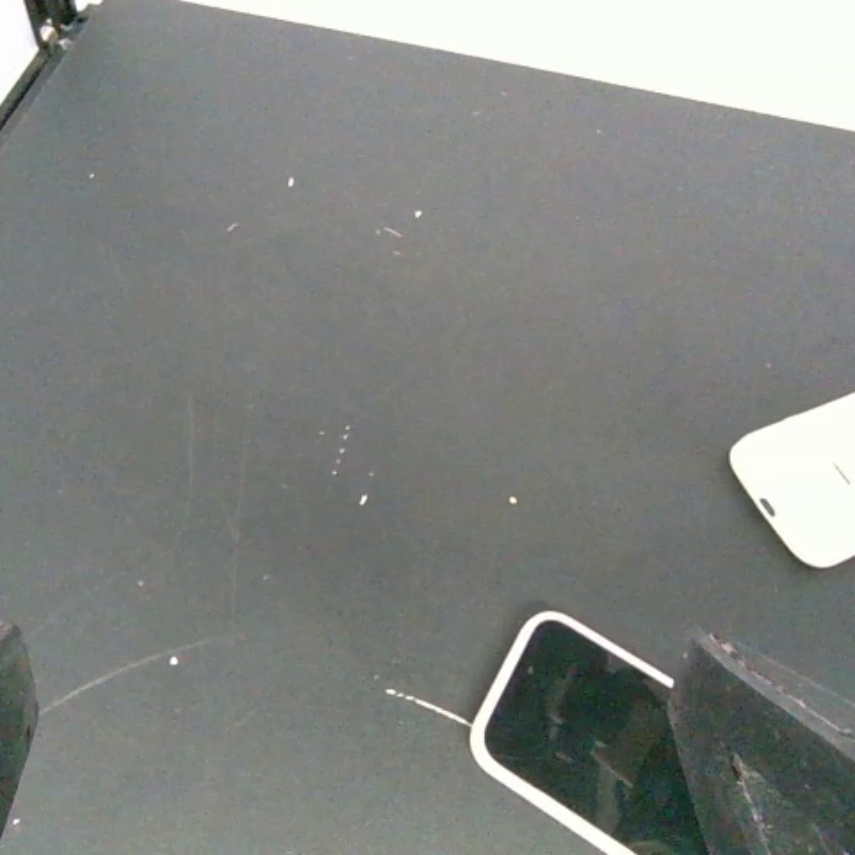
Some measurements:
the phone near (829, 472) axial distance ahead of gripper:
25.1 cm.
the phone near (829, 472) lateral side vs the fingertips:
Right.
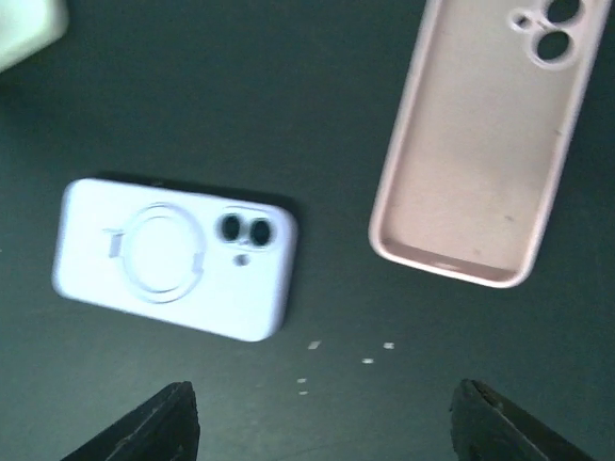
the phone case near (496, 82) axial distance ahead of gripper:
14.8 cm.
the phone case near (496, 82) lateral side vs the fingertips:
Right.
